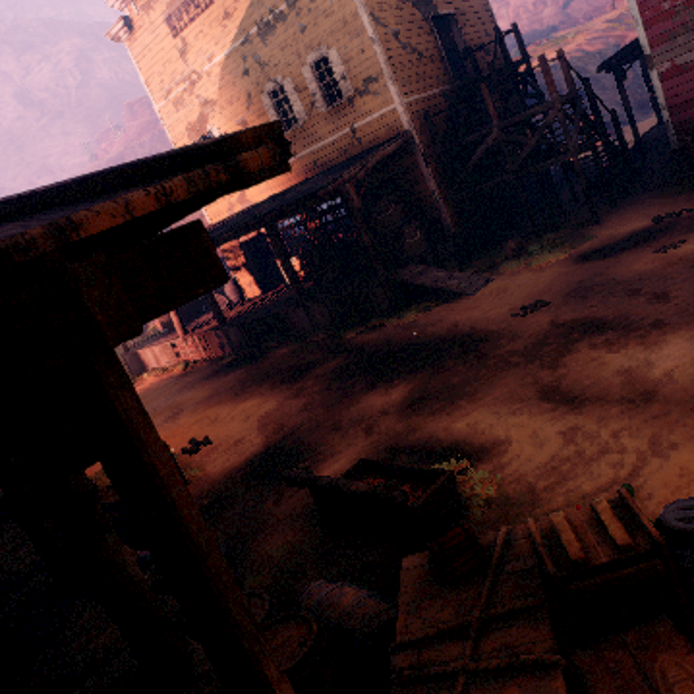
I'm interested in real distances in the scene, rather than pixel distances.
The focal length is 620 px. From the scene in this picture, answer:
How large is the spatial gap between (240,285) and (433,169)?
10027 mm

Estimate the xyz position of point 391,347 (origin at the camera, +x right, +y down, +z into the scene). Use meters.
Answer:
(0.96, -0.03, 13.48)

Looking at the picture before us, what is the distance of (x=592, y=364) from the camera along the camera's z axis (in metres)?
8.57

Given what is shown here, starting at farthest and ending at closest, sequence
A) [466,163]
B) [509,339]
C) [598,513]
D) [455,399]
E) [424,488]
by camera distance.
[466,163], [509,339], [455,399], [424,488], [598,513]

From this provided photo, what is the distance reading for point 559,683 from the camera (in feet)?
10.7

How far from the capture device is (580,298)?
11.3 m

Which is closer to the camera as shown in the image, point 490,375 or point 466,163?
point 490,375

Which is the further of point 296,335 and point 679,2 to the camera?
point 296,335

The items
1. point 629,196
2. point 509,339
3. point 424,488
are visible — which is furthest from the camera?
point 629,196

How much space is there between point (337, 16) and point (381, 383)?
37.7 ft

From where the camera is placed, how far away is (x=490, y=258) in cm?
1719

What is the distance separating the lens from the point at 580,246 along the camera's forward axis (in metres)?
14.7

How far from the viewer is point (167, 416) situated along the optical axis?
16039mm

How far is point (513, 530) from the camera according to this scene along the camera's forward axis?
4.55 metres

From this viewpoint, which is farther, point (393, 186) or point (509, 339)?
point (393, 186)

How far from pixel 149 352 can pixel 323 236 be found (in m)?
8.26

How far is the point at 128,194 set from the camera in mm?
1444

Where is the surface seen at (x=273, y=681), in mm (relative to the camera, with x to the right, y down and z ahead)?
(-261, 1175, 2229)

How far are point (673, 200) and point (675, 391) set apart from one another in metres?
10.1

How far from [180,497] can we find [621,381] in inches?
274

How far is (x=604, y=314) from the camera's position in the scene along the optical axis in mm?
10153

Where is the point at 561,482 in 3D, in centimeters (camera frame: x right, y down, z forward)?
(216, 135, 634)

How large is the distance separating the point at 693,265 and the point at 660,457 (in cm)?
578
